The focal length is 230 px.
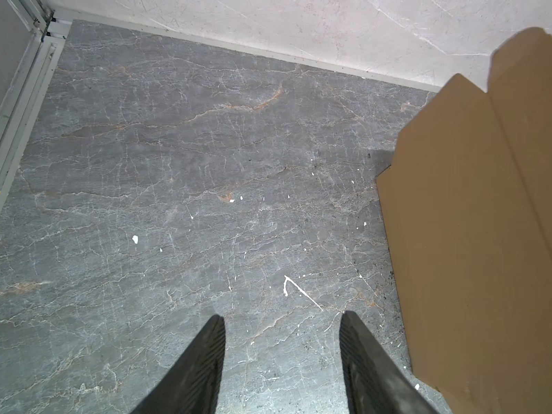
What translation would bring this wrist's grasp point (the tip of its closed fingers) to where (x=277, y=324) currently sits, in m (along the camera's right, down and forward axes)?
(0.000, 0.097, 0.216)

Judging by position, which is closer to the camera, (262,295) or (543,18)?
(262,295)

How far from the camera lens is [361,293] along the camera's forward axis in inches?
13.59

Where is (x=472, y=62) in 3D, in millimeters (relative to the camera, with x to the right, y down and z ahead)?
(424, -291, 471)

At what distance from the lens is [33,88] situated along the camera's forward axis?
34.1 centimetres

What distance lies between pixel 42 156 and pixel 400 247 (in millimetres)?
502

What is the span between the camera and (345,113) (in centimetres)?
42.9

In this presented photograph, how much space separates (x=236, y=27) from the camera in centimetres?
41.2

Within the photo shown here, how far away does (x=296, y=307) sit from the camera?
0.32m

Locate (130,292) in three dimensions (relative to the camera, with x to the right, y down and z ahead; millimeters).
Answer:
(-174, 96, 290)

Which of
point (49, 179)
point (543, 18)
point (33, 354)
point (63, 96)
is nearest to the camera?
point (33, 354)

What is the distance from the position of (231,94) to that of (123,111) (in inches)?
6.46

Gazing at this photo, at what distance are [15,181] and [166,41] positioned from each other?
28.6 centimetres

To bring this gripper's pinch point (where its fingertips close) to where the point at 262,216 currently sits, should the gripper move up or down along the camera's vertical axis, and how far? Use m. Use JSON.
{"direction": "up", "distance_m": 0.035}

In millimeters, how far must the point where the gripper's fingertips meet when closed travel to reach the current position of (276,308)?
234

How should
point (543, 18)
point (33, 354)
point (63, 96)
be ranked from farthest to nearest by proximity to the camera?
point (543, 18) → point (63, 96) → point (33, 354)

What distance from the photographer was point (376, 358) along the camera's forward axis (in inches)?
2.60

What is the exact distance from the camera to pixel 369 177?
403 mm

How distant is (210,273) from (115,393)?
145 mm

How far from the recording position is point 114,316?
28.1 cm

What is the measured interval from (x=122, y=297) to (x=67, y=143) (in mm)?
210

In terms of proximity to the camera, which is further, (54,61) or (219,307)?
(54,61)

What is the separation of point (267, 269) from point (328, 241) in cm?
10.2

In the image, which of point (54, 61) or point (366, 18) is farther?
point (366, 18)

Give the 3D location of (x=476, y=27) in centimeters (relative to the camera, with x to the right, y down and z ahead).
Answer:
(37.5, -31.2, 40.4)

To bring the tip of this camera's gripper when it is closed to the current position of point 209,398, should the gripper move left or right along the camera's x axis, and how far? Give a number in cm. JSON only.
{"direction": "left", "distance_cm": 2.6}

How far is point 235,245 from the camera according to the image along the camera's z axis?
0.33 meters
